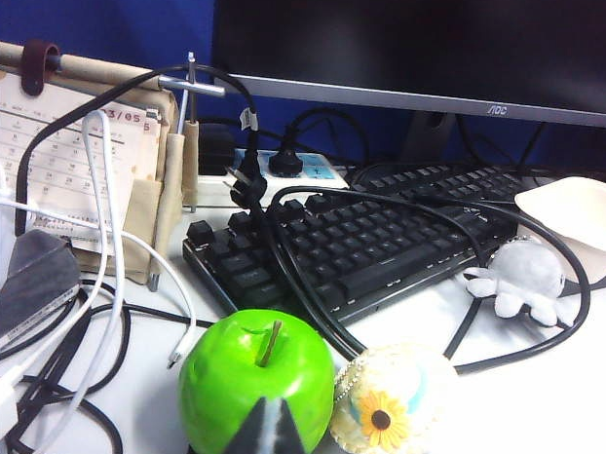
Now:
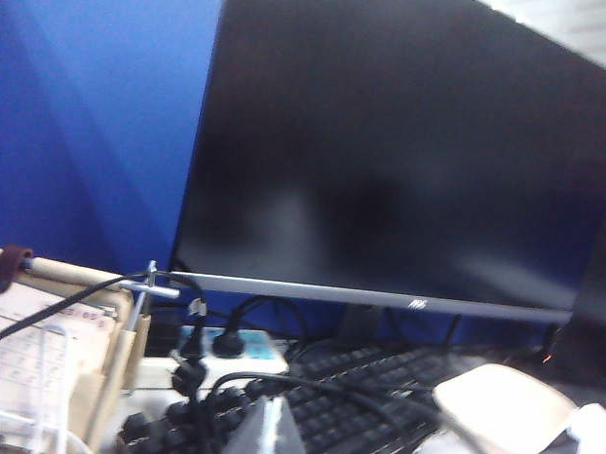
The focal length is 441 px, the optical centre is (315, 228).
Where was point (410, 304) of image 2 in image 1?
[489, 110]
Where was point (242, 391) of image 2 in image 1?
[303, 205]
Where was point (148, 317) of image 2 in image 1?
[196, 123]
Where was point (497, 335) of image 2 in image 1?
[577, 157]
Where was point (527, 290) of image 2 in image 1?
out of view
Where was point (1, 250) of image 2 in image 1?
[23, 47]
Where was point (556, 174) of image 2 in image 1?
out of view
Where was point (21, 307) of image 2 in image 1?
[59, 111]
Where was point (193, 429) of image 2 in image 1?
[258, 236]
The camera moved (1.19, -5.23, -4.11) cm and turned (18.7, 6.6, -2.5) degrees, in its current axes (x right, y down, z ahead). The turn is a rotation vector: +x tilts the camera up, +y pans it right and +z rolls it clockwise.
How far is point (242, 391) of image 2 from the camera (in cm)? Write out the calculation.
In image 1: (303, 205)
Lens distortion: small
Corrected for the turn = (303, 205) rotated by (-18.7, -6.6, 2.5) degrees = (248, 351)
Disparity in y = 351 - 391 = -40 px
Pixels from centre = 351 - 228 = 123 px
Depth = (focal length * move down - pixels from centre * move ahead) / disparity = (441 * (-5.23) - 123 * (-4.11)) / (-40) = (-2306.43 - (-505.53)) / (-40) = -1800.9 / (-40) = 45.0 cm
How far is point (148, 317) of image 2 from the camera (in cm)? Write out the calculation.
In image 1: (196, 123)
Lens distortion: small
Corrected for the turn = (196, 123) rotated by (-18.7, -6.6, 2.5) degrees = (145, 262)
Disparity in y = 262 - 317 = -55 px
Pixels from centre = 262 - 228 = 34 px
Depth = (focal length * move down - pixels from centre * move ahead) / disparity = (441 * (-5.23) - 34 * (-4.11)) / (-55) = (-2306.43 - (-139.74)) / (-55) = -2166.69 / (-55) = 39.4 cm
